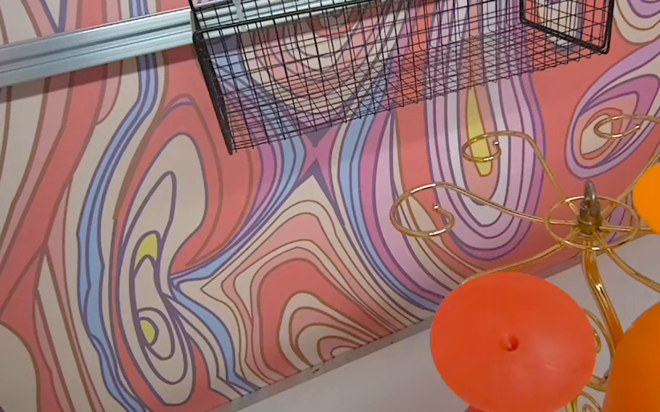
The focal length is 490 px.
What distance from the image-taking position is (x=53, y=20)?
497 mm

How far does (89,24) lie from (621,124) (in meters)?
0.719

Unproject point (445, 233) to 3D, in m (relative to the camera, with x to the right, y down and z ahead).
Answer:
(0.174, 0.037, 0.703)

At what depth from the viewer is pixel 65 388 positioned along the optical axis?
0.648m

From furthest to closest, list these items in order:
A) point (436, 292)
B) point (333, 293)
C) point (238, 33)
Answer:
point (436, 292)
point (333, 293)
point (238, 33)

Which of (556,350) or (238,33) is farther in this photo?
(238,33)

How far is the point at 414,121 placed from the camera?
2.055 ft

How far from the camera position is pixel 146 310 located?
63.5 cm

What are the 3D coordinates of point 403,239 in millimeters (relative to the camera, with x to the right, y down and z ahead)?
(109, 44, 690)

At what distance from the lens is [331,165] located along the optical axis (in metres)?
0.623

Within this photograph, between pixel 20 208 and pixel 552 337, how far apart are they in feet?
1.778

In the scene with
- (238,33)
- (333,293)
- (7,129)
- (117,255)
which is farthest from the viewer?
(333,293)

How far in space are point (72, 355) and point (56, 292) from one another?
0.082 m

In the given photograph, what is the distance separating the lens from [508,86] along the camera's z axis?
2.090 ft

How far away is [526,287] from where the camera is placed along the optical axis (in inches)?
9.55

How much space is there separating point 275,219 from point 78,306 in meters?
0.239

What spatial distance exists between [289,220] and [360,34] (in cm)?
23.5

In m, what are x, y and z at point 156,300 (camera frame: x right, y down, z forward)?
(-0.206, 0.107, 0.634)

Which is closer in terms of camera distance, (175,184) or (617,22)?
(175,184)

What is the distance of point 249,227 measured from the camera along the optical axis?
627mm

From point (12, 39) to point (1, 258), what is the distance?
0.218 metres

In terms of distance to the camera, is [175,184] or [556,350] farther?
[175,184]

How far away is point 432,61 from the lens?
600 mm
